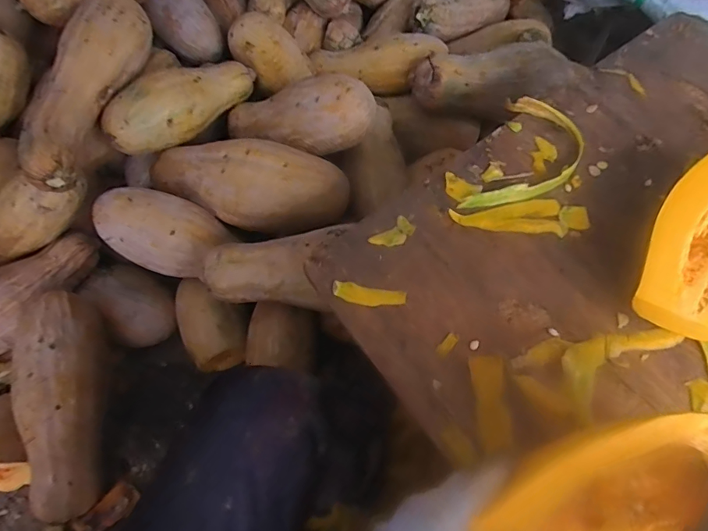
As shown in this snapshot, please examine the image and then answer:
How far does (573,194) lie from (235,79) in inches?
26.14

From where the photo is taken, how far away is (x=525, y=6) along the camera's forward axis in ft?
3.825

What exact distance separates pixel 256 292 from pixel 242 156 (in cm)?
23.0

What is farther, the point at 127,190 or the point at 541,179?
the point at 127,190

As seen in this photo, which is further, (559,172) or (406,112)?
(406,112)

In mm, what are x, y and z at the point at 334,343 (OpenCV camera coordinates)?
(-36, 141, 797)

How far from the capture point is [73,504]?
73.0 centimetres

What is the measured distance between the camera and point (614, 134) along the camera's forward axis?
1.947 feet

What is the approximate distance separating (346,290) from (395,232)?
0.314 ft

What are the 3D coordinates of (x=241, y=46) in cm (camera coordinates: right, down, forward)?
(-22.9, -44.5, 90.0)

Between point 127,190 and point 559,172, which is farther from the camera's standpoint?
point 127,190

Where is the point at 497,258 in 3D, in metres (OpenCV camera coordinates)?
(0.170, -0.008, 0.521)

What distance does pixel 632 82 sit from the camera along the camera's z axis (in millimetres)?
637

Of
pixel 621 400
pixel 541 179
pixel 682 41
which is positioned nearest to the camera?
pixel 621 400

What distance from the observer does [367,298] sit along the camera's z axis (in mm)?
508

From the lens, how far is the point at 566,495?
33.4 centimetres

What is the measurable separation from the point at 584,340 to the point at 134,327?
744 millimetres

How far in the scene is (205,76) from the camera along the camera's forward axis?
0.844 metres

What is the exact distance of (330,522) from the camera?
72.9cm

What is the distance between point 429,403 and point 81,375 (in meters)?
0.565

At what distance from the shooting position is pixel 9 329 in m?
0.761

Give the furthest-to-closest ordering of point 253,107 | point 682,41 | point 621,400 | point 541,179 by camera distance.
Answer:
point 253,107 > point 682,41 > point 541,179 > point 621,400

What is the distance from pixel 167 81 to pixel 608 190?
2.403 feet
